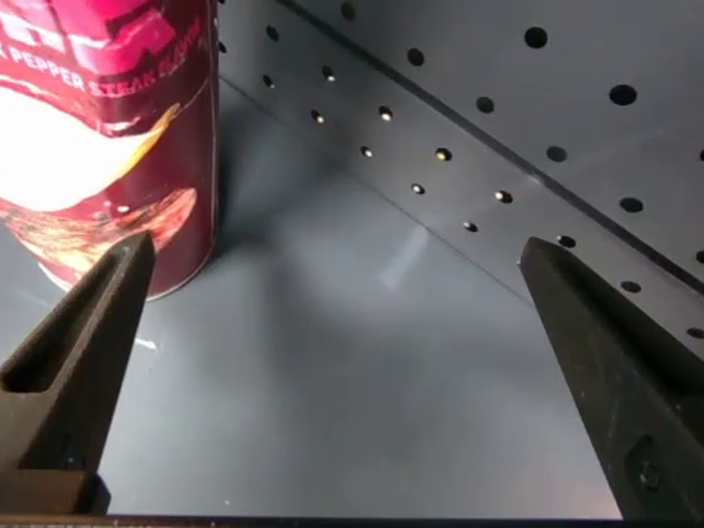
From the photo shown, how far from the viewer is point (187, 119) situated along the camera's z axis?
102 millimetres

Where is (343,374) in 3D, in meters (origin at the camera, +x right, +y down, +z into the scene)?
(-0.003, 0.042, 0.181)

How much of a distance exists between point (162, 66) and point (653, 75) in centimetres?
12.0

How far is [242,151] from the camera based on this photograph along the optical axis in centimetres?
20.2

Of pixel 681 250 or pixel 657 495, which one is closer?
pixel 657 495

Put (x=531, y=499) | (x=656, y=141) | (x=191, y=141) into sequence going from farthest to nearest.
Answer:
(x=531, y=499) > (x=656, y=141) > (x=191, y=141)

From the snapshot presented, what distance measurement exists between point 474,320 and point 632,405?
11.7 cm

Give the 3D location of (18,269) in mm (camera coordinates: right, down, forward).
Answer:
(-124, 2, 167)

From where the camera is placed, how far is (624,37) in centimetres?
12.6

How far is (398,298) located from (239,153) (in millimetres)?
90

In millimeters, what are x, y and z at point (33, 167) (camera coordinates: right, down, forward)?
(-70, -21, 99)

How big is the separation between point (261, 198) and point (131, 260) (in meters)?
0.100

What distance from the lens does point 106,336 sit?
8.7cm

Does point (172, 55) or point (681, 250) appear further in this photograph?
point (681, 250)

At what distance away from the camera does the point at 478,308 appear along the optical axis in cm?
20.5

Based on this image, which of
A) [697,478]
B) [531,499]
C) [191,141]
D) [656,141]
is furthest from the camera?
[531,499]

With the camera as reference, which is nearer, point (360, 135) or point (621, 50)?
point (621, 50)

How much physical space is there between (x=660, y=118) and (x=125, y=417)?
0.606 feet

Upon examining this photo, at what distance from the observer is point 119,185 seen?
0.106 metres

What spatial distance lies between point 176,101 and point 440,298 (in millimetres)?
137

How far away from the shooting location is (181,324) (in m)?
0.171

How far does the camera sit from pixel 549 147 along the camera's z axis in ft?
0.521

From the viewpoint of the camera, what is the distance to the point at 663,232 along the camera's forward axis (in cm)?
16.0
